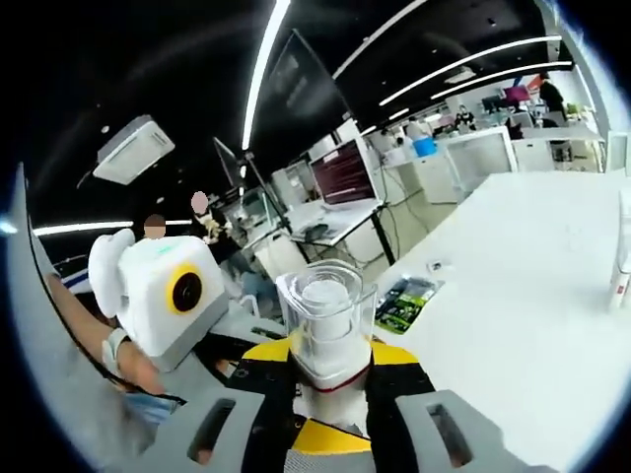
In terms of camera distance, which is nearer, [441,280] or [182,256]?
[182,256]

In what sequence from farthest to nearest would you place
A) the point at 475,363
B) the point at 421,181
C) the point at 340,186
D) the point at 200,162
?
the point at 200,162
the point at 421,181
the point at 340,186
the point at 475,363

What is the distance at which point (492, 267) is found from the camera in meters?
0.34

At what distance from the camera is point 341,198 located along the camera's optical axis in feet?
2.73

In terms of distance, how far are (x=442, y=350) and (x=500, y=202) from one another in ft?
1.94

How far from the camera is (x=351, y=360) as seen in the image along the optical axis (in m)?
0.08

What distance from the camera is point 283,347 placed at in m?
0.09

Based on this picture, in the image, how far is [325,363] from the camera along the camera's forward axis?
0.08 m

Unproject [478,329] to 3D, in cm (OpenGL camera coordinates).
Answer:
(23.8, -13.1, -25.0)

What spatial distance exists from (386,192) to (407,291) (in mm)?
3470

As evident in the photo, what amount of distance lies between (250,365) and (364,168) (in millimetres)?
668

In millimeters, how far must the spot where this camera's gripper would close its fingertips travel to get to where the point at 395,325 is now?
276

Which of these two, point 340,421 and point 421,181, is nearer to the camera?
point 340,421

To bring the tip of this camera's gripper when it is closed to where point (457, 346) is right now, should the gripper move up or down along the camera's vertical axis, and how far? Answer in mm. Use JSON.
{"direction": "down", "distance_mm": 97}

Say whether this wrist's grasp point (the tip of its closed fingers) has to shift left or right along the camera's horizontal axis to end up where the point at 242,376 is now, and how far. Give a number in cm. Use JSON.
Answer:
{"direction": "left", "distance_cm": 4.5}

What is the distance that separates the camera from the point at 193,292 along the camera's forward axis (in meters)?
0.09

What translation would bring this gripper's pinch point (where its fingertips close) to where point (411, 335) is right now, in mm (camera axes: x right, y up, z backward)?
(133, -99, -194)

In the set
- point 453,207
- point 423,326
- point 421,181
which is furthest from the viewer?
point 421,181

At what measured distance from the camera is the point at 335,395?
81mm

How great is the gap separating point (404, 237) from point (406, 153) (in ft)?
4.93

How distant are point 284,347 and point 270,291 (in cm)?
172.6

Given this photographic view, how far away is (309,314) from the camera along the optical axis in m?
0.08

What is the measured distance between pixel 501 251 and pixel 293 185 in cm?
528.6

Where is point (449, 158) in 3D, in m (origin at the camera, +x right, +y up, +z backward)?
(0.701, 0.521, -0.992)

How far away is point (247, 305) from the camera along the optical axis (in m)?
1.36

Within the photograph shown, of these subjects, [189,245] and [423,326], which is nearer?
[189,245]

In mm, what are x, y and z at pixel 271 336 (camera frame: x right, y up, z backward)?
(-39, -62, -131)
